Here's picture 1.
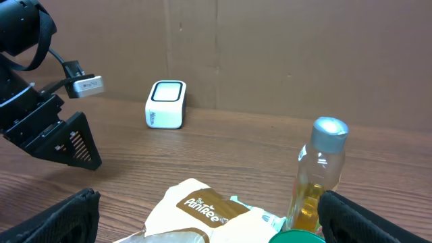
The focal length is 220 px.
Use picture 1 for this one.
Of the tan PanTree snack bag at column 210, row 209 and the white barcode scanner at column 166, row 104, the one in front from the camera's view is the tan PanTree snack bag.
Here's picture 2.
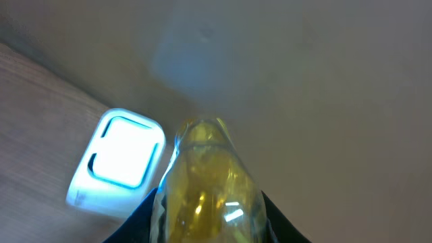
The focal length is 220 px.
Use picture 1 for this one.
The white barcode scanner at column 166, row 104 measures 3.7 inches across.
